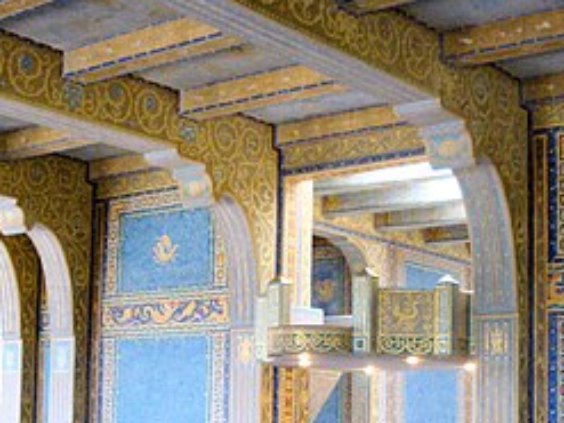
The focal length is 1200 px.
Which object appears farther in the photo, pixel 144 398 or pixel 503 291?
pixel 144 398

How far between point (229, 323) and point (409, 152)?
1694 mm

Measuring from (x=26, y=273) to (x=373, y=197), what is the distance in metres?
2.82

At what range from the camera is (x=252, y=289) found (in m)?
7.73

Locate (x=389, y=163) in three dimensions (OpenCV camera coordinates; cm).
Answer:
(66, -29, 736)

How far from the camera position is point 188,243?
845 centimetres

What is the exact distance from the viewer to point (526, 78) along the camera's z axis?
6.63 meters

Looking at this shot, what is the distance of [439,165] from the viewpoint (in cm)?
631

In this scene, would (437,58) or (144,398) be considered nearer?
(437,58)

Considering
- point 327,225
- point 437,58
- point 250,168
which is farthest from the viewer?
point 327,225

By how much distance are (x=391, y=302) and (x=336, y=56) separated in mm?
1791

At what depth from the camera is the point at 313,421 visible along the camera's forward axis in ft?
35.0

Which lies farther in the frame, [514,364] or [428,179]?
[428,179]

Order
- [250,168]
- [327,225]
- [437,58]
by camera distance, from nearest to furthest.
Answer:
1. [437,58]
2. [250,168]
3. [327,225]

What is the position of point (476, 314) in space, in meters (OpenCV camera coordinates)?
(1.07, 0.56, 6.54)

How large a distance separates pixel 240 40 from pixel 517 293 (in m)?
2.08

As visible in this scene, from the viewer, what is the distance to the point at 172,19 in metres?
5.98

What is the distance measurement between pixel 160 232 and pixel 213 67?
85.2 inches

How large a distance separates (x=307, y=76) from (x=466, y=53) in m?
0.97

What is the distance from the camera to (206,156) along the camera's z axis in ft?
24.3

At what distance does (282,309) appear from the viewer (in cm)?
703

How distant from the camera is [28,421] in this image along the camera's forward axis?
9.19 metres

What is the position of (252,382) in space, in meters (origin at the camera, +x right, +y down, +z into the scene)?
(-0.19, 1.10, 7.64)
